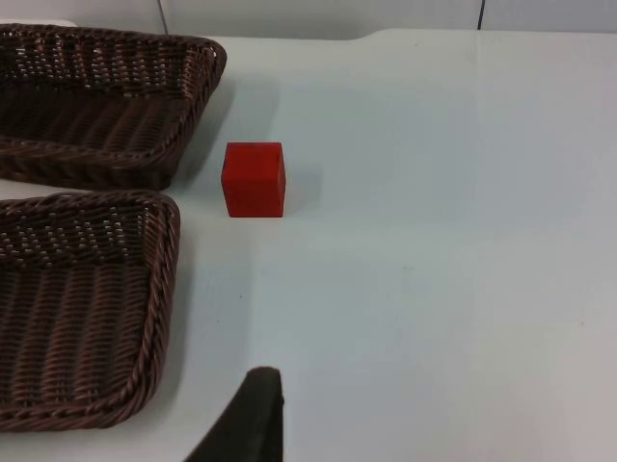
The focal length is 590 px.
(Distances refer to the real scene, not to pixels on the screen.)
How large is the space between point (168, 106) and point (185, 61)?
50 millimetres

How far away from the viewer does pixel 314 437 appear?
39.7 cm

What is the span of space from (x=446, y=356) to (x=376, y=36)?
0.439 m

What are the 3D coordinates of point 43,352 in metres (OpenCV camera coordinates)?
(-0.194, 0.078, 0.438)

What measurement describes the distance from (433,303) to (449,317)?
0.65 inches

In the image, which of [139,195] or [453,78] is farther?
[453,78]

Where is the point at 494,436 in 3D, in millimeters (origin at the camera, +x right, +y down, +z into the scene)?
(123, 125, 391)

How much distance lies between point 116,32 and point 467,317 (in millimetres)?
456

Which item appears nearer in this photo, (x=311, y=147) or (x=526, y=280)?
(x=526, y=280)

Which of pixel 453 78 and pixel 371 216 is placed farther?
pixel 453 78

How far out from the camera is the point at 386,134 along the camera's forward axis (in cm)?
59.6

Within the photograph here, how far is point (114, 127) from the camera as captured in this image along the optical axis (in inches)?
23.70

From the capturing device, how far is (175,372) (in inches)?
17.13

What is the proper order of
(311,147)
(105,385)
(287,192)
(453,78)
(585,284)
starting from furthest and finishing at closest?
(453,78)
(311,147)
(287,192)
(585,284)
(105,385)

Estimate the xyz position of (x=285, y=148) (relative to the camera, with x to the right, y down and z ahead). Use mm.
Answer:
(-22, -100, 590)

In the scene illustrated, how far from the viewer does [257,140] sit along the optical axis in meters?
0.601

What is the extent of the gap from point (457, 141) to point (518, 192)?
8.6 centimetres

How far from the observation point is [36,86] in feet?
2.153

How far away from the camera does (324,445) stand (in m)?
0.393

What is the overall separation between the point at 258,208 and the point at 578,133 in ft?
1.058

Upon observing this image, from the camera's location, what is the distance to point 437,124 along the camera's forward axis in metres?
0.600

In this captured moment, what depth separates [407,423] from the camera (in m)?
0.399

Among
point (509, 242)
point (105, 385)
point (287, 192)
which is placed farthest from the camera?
point (287, 192)
